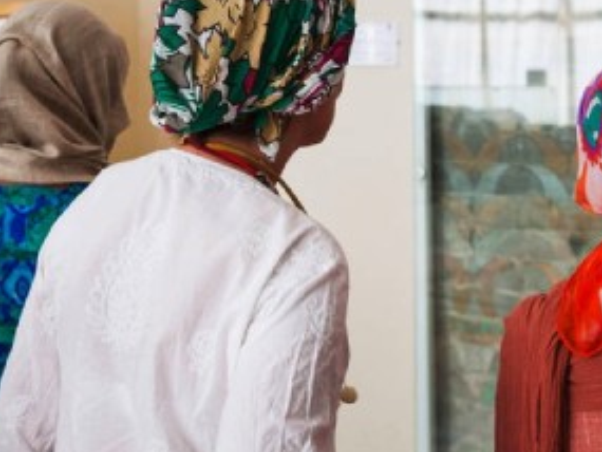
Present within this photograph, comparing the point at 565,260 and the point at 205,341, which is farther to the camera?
the point at 565,260

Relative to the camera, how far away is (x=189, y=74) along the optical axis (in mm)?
1330

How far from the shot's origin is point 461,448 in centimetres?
348

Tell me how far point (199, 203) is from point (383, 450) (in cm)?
249

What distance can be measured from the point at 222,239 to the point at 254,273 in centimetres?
5

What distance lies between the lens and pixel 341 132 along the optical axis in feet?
12.2

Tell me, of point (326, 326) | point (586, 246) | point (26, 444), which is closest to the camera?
point (326, 326)

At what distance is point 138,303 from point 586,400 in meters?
0.54

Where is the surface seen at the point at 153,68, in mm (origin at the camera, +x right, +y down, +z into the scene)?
(-154, -164, 1377)

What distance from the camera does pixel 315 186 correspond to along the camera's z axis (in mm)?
3790

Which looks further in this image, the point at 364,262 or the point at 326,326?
the point at 364,262

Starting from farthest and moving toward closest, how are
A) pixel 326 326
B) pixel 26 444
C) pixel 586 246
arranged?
pixel 586 246
pixel 26 444
pixel 326 326

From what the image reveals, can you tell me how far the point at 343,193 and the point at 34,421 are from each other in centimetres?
224

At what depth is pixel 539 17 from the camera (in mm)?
3207

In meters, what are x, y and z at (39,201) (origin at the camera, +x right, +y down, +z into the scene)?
(-0.38, -0.04, 1.93)

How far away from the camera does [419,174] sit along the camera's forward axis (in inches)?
137

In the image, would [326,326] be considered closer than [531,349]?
Yes

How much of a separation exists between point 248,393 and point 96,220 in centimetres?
29

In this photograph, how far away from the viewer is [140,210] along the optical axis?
53.1 inches

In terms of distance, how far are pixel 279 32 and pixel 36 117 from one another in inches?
29.8

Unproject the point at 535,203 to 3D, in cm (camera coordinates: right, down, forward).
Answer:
(58, -6, 325)

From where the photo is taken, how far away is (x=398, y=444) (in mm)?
3659

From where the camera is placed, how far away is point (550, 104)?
3.21 meters
